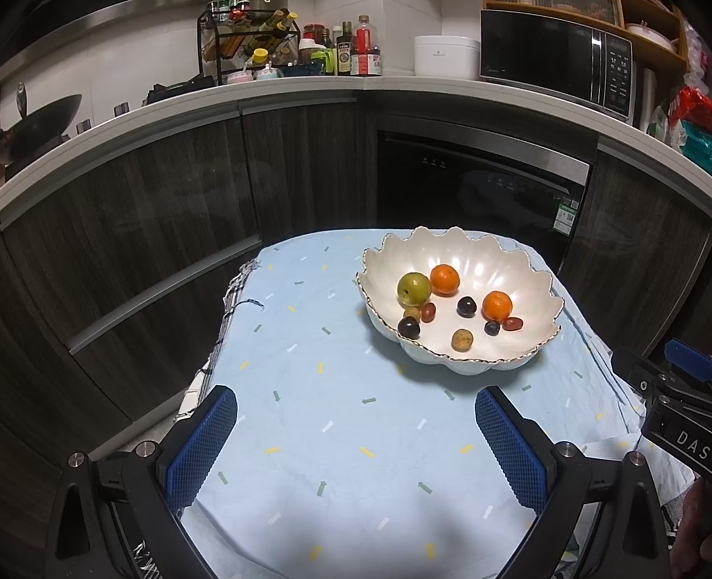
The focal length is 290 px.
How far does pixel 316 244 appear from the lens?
0.559m

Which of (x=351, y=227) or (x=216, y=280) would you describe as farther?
(x=351, y=227)

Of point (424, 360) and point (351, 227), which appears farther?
point (351, 227)

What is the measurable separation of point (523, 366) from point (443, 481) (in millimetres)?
185

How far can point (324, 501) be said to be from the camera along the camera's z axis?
0.676ft

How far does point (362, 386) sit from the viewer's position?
31.2 cm

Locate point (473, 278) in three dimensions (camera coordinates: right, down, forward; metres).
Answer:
(0.191, -0.020, 0.447)

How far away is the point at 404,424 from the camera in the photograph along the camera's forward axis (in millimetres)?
272

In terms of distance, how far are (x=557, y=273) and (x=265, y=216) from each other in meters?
0.737

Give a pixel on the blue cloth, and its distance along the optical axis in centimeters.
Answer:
(311, 410), 28.6 centimeters

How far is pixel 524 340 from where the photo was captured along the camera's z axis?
12.90 inches

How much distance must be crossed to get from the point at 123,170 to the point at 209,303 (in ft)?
1.311

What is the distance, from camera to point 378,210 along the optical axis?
93.0cm

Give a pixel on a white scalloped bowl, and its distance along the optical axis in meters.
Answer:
(496, 263), 0.434 meters

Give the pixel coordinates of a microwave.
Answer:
(556, 64)

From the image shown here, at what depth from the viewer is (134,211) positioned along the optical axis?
0.447 m

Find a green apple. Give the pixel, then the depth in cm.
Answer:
(413, 287), 38.2 cm

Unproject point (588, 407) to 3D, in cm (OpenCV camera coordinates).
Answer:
(28.9, 14.0, 25.1)

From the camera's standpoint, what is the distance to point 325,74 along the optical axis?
0.783m

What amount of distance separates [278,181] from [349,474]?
2.168ft

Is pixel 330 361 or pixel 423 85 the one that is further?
pixel 423 85
